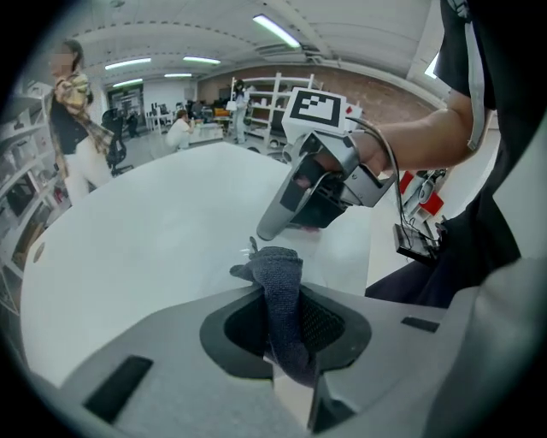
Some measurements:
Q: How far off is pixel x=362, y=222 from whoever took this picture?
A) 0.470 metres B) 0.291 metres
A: B
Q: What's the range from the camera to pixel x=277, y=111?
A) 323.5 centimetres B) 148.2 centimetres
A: A
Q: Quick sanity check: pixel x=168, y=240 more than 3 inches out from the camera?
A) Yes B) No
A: A
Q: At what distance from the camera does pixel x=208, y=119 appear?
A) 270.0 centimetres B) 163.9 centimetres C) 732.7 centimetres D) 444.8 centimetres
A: D
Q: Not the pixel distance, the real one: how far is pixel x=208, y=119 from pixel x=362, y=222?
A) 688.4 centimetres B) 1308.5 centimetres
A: A
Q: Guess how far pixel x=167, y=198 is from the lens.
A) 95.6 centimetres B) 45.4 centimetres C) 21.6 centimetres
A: C
